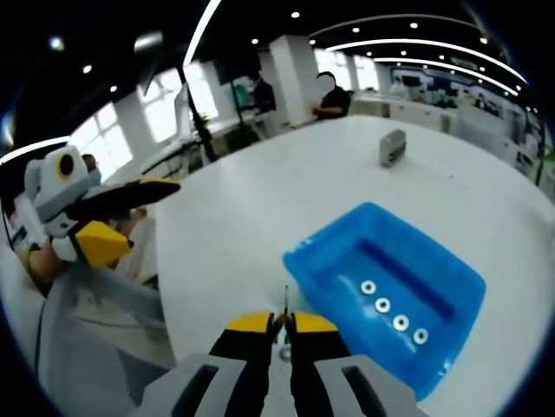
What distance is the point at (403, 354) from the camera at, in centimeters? 10 cm from the camera.
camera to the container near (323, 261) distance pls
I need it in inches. The depth is 8 in.
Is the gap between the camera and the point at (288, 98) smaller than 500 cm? yes
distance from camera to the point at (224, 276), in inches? That's 9 in.
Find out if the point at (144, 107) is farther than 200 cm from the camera yes
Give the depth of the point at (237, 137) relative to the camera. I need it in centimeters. Approximately 231 cm.
